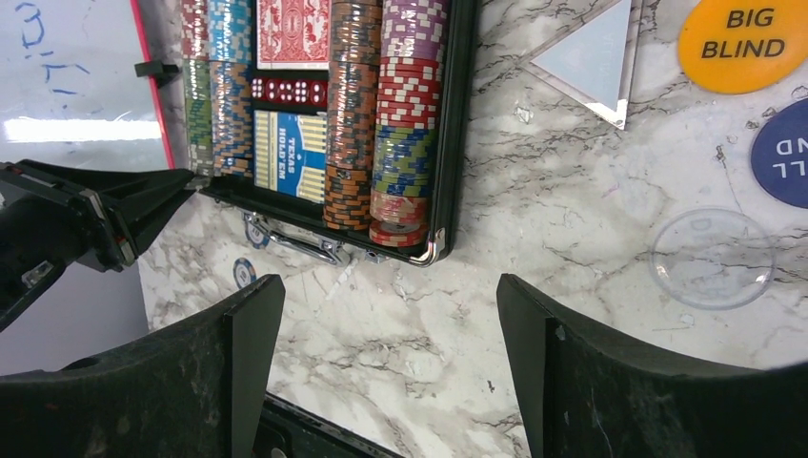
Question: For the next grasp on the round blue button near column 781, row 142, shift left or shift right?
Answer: Right.

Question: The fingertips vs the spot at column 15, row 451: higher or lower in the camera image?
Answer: Higher.

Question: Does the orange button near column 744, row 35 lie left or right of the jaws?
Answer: Right.

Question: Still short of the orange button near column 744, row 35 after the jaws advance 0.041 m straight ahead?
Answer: Yes.

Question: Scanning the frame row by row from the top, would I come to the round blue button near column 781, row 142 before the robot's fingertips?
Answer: Yes.

